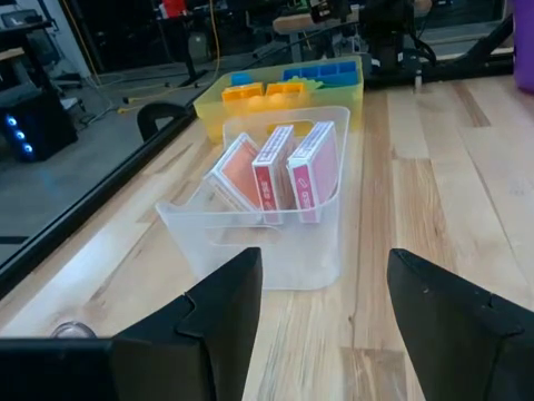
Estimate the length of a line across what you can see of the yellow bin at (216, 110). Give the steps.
True size ≈ 24.2 cm
Edges: (195, 108), (361, 92)
Size in the image = √((361 - 195)² + (108 - 92)²) = 167 px
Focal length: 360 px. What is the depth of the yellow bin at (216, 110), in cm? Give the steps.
Distance from the camera = focal length × true size / size in the image = 360 × 24.2 / 167 = 52.2 cm
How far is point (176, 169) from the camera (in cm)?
51.6
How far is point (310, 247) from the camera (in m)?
0.256
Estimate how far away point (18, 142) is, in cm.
314.2
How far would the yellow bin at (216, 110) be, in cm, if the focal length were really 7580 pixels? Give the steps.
Distance from the camera = focal length × true size / size in the image = 7580 × 24.2 / 167 = 1098.4 cm
